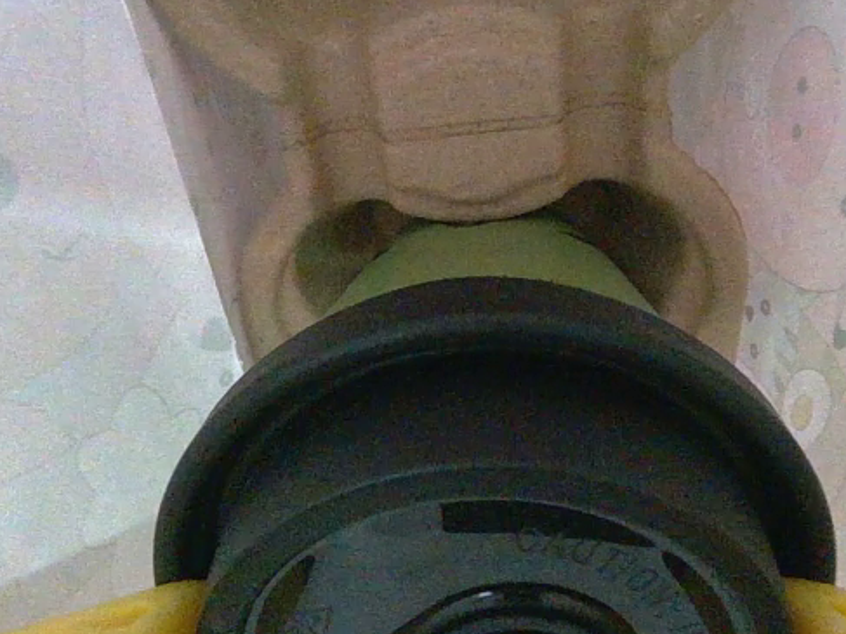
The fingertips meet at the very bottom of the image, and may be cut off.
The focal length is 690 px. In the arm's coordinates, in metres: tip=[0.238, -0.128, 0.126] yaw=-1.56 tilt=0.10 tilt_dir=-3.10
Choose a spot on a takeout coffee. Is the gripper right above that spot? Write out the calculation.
Takeout coffee: pixel (490, 553)
Spot straight below the gripper: (485, 614)
Error right in the image ≈ 0.001 m
Error up in the image ≈ 0.024 m
Image right, in the arm's axes = (cos(yaw), sin(yaw)) = (cos(-1.56), sin(-1.56)) = (0.011, -1.000)
Image up, in the arm's axes = (-sin(yaw), cos(yaw)) = (1.000, 0.011)
Move = error right × image right + error up × image up = 0.001 × (0.011, -1.000) + 0.024 × (1.000, 0.011) = (0.024, -0.001) m
Target = tip + move = (0.238, -0.128) + (0.024, -0.001) = (0.262, -0.129) m
Length of the move = √(0.024² + (-0.001)²) = 0.024 m
Lined up (within 0.02 m)? 0.024 ≥ 0.02, so no
